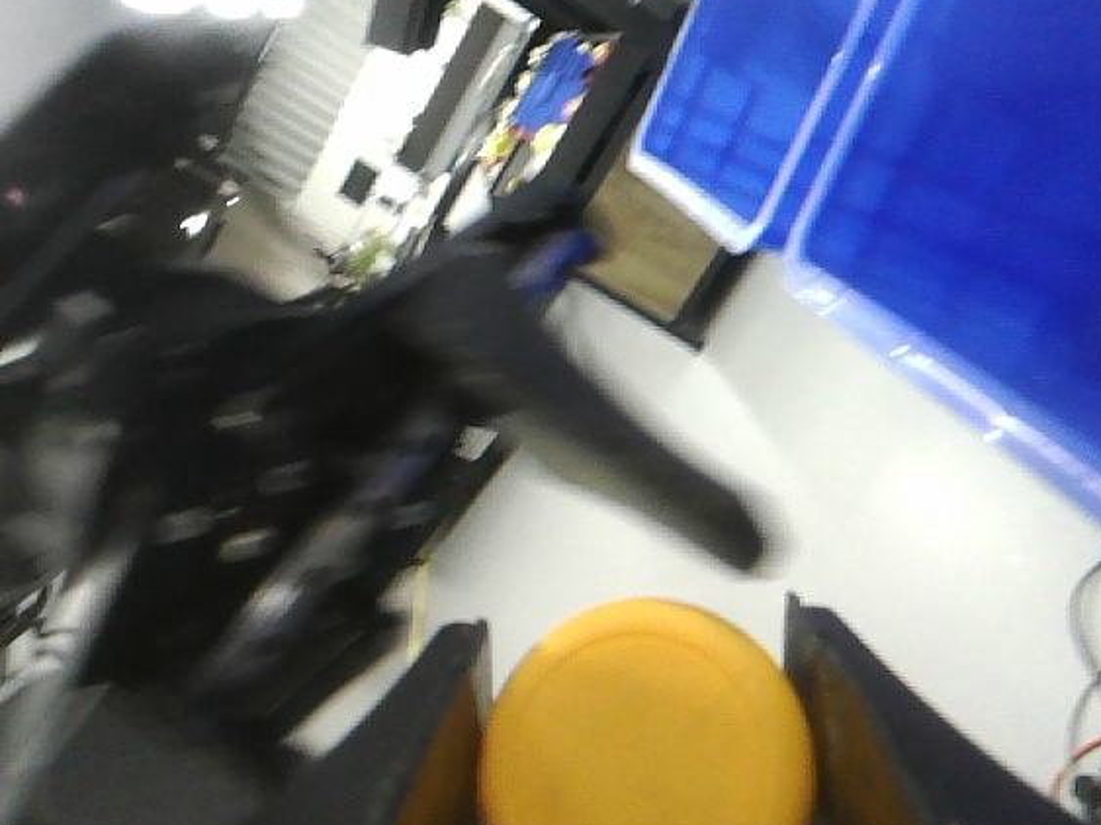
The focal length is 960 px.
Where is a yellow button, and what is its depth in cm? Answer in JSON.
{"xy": [646, 786], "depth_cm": 10.1}
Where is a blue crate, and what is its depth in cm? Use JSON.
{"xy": [1023, 221], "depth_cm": 47.5}
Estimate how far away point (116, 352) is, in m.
0.167
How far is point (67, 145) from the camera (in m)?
0.143
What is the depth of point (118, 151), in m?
0.149
